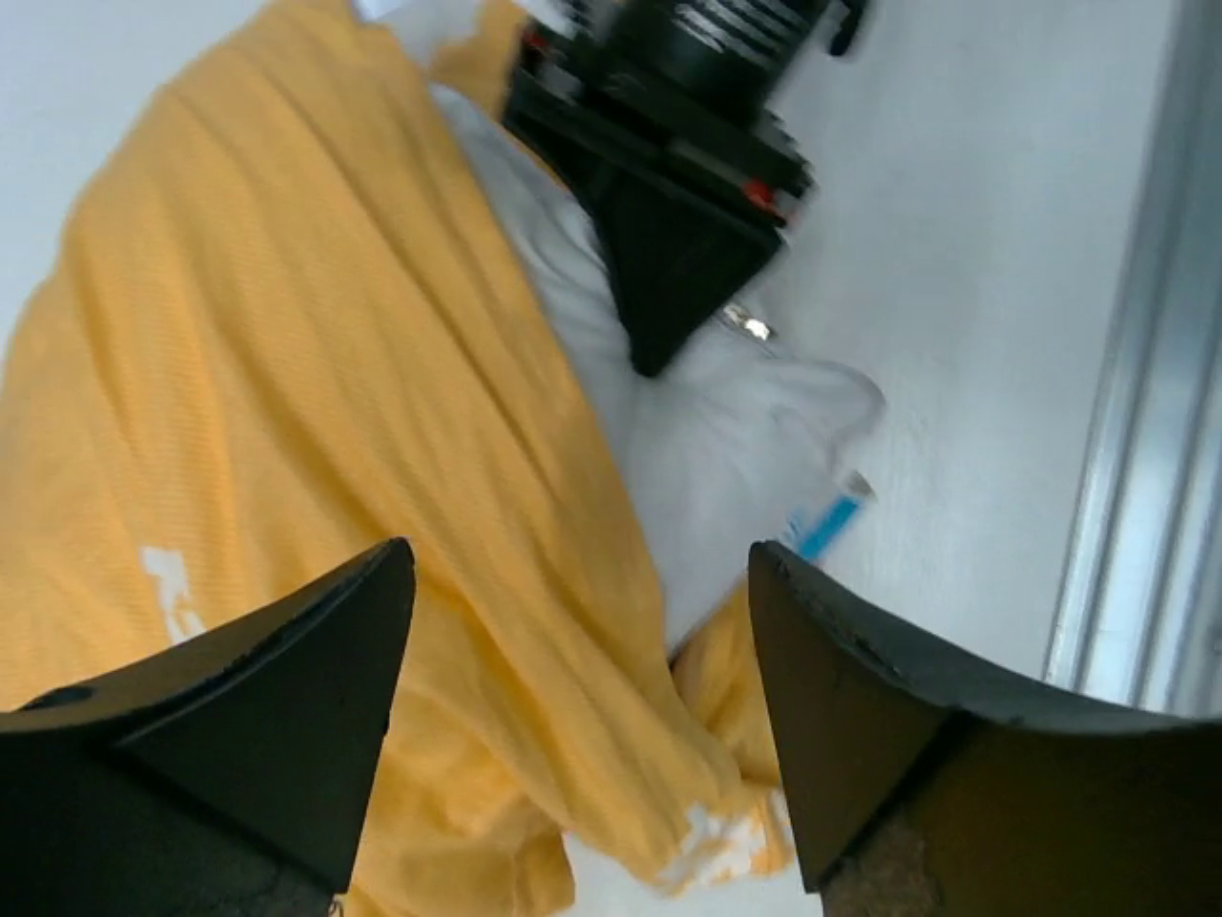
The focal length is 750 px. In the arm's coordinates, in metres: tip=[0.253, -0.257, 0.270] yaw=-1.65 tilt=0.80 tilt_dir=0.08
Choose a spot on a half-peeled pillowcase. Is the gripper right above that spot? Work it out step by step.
Half-peeled pillowcase: pixel (287, 383)
Spot straight below the gripper: (658, 477)
Offset right in the image: about -0.127 m
Offset up in the image: about 0.035 m
Image right, in the arm's axes = (cos(yaw), sin(yaw)) = (cos(-1.65), sin(-1.65)) = (-0.079, -0.997)
Image up, in the arm's axes = (-sin(yaw), cos(yaw)) = (0.997, -0.079)
Move = offset right * image right + offset up * image up = -0.127 * (-0.079, -0.997) + 0.035 * (0.997, -0.079) = (0.045, 0.124) m
New position = tip + move = (0.253, -0.257) + (0.045, 0.124) = (0.298, -0.133) m
Distance to move = sqrt(0.045^2 + 0.124^2) = 0.132 m
Lined up (within 0.02 m)? 0.132 >= 0.02, so no
